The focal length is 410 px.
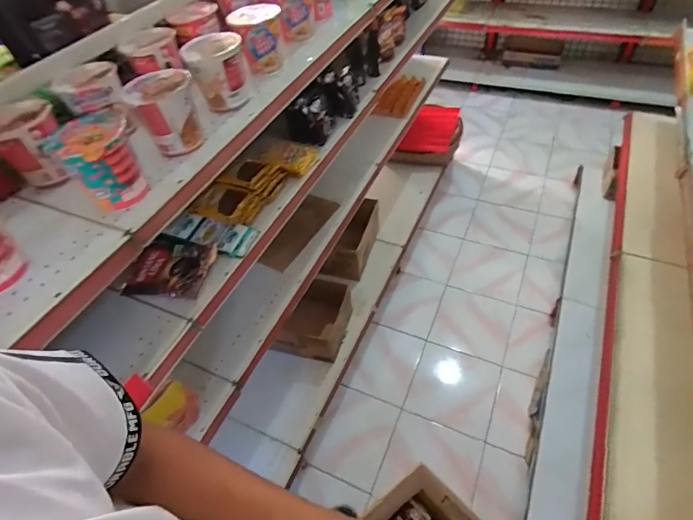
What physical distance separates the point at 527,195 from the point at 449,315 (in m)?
0.82

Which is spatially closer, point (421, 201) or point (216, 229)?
point (216, 229)

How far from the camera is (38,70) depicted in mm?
717

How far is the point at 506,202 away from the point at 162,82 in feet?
6.16

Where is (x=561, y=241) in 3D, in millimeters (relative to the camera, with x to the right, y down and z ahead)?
(1013, -85, 1934)

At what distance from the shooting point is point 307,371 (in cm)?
137.3

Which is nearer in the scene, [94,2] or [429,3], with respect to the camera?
[94,2]

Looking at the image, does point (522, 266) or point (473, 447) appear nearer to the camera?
point (473, 447)

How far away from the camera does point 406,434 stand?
143.8cm

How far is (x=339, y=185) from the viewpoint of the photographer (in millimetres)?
1815

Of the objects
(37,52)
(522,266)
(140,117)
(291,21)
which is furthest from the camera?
(522,266)

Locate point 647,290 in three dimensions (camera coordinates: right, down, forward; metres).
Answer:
(0.912, 0.094, 1.248)

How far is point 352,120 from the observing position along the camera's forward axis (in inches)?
46.79

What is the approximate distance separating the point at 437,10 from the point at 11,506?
1.90 metres

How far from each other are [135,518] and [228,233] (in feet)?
2.17

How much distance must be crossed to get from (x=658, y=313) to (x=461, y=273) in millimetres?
778

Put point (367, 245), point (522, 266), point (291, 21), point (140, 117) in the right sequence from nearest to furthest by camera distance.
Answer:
1. point (140, 117)
2. point (291, 21)
3. point (367, 245)
4. point (522, 266)

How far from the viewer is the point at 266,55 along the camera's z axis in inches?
34.53

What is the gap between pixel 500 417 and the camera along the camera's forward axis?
142.8 cm

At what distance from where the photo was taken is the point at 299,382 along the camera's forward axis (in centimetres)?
135.5

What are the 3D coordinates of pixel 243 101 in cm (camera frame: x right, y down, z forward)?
(-19.7, -30.4, 79.1)

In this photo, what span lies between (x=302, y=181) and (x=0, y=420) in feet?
2.79

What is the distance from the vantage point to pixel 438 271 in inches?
73.31
